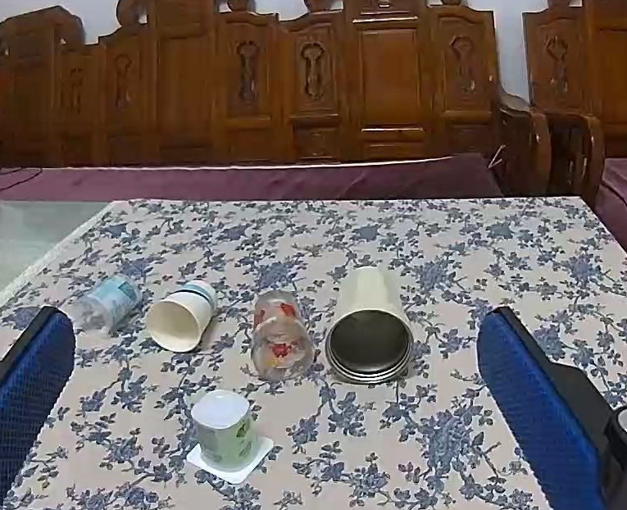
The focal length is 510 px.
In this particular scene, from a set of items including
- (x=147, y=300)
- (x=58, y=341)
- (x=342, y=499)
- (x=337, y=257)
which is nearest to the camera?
(x=58, y=341)

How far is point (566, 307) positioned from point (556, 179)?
603 mm

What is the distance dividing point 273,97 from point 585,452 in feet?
5.32

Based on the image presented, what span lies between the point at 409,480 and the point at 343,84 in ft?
4.44

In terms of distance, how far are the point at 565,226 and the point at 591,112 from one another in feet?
2.82

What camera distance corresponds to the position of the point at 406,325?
49.2cm

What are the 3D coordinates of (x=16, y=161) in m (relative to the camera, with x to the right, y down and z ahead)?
(-1.246, -0.359, 1.835)

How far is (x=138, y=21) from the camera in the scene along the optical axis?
161.4 cm

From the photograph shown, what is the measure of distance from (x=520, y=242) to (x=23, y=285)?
809 mm

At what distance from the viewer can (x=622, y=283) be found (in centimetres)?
62.8

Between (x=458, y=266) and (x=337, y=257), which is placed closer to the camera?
(x=458, y=266)

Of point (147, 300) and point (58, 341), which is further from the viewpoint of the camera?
point (147, 300)

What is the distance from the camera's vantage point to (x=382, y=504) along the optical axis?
0.38 meters

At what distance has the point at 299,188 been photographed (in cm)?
138.9

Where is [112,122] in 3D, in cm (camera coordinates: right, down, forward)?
(-74.3, -47.6, 171.5)

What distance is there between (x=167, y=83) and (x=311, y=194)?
734mm

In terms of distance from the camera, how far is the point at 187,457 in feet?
1.45

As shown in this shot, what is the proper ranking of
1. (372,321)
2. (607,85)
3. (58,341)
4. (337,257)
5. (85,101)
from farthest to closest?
(85,101), (607,85), (337,257), (372,321), (58,341)

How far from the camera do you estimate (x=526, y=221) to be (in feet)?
2.74

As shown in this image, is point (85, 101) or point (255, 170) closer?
point (255, 170)

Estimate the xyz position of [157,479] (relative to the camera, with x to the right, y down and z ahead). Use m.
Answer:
(-0.135, 0.209, 0.413)

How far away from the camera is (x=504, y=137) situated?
4.247 ft

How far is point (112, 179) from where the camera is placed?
1.58 metres
